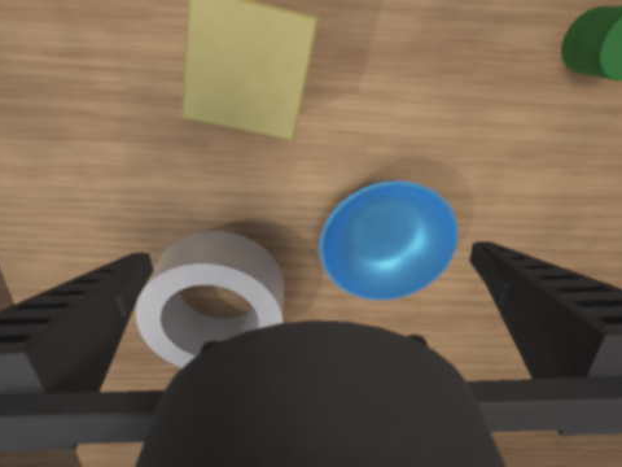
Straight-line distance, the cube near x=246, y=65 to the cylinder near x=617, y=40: 20.9 cm.
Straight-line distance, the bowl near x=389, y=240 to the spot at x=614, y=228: 19.2 cm.
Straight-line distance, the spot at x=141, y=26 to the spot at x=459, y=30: 20.1 cm.
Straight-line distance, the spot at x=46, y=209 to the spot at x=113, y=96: 11.0 cm.
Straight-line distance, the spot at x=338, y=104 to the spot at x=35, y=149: 21.9 cm.
